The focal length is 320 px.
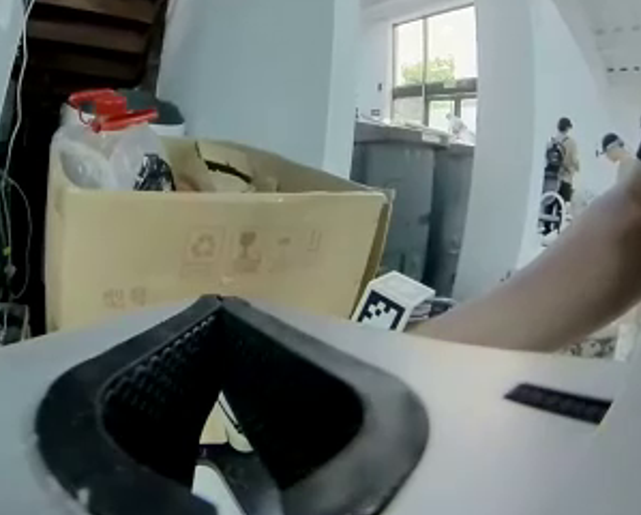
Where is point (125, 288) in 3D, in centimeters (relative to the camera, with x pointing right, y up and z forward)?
(-22.4, -5.0, 35.0)

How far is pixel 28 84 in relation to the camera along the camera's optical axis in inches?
54.21

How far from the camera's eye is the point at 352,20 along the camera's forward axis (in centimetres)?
69.1

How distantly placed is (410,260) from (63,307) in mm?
1187

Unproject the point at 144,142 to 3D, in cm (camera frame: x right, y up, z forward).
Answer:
(-31.7, 19.7, 50.3)

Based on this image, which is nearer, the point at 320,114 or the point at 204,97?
the point at 320,114

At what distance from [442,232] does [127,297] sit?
1.357 m

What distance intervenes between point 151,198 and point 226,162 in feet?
1.751

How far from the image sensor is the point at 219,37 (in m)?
1.102

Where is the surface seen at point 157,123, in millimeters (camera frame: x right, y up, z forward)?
(-629, 504, 1077)

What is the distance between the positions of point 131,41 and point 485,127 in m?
2.048

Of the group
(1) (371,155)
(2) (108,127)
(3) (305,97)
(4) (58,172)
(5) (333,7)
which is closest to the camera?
(4) (58,172)

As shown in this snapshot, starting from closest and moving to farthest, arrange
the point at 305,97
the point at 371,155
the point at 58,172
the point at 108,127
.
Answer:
the point at 58,172, the point at 108,127, the point at 305,97, the point at 371,155

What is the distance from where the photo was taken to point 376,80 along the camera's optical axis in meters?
4.989

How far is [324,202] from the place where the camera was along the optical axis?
501mm

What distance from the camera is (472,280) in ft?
4.631

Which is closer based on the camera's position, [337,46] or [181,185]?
[337,46]

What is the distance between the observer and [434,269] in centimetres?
151.1

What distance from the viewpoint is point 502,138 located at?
3.968 feet

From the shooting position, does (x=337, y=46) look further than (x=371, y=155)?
No

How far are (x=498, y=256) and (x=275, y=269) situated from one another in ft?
3.691

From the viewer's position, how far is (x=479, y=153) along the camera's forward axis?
4.235ft

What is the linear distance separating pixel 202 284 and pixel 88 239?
15.9 cm
